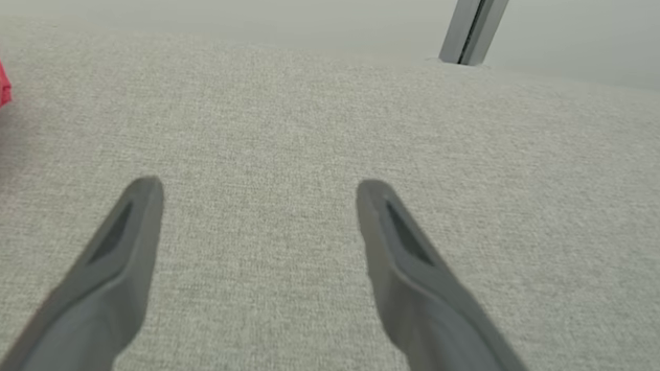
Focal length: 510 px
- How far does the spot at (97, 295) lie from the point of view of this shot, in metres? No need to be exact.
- Approx. 0.07 m
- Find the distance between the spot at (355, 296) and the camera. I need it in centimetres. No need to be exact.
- Approx. 20 cm
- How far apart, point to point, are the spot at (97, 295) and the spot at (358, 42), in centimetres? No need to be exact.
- Approx. 66 cm
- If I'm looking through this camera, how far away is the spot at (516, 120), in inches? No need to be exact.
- Approx. 13 in
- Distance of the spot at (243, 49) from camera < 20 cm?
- Nope
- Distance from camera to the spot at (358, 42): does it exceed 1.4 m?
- Nope
